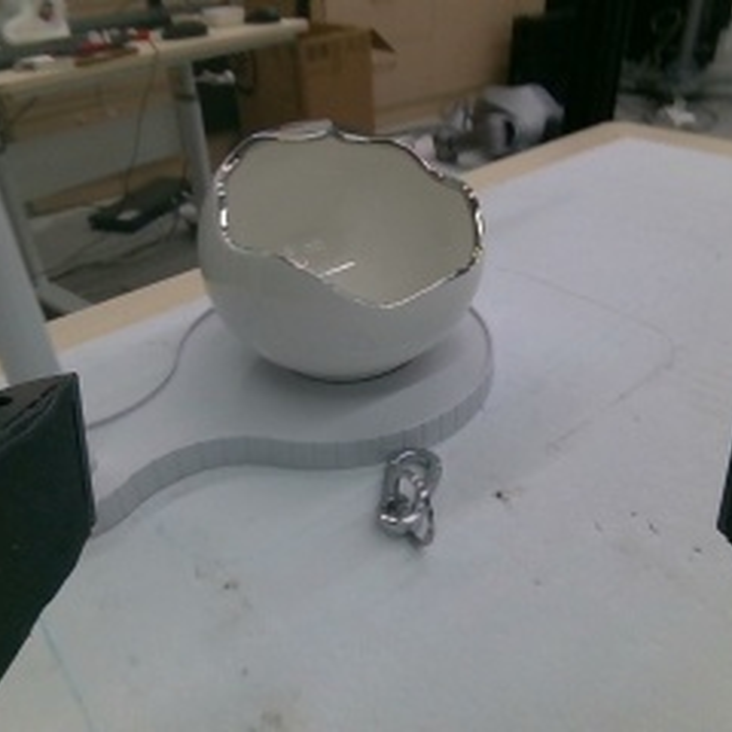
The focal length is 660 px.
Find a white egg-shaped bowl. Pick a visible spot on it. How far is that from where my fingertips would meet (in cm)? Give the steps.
Where the fingertips would meet: at (398, 403), depth ≈ 11.2 cm
White egg-shaped bowl: at (340, 227), depth ≈ 36.5 cm
Ahead = object depth − fingertip depth = 36.5 − 11.2 = 25.3 cm
Right of the fingertips ≈ -0.8 cm
Down from the fingertips ≈ -8.2 cm
Straight-line distance = √(ahead² + right² + down²) = √(25.3² + (-0.8)² + (-8.2)²) = 26.6 cm
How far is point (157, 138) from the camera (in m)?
2.265
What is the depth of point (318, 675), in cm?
21.1
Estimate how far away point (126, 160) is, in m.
2.258
